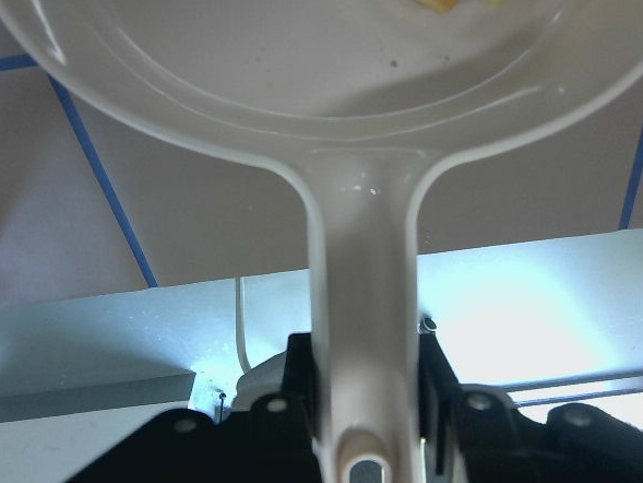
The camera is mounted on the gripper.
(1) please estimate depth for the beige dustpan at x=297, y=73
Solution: approximately 18.4 cm
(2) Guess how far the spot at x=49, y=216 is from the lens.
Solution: approximately 48.1 cm
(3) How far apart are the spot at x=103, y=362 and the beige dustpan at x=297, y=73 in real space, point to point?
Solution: approximately 193.0 cm
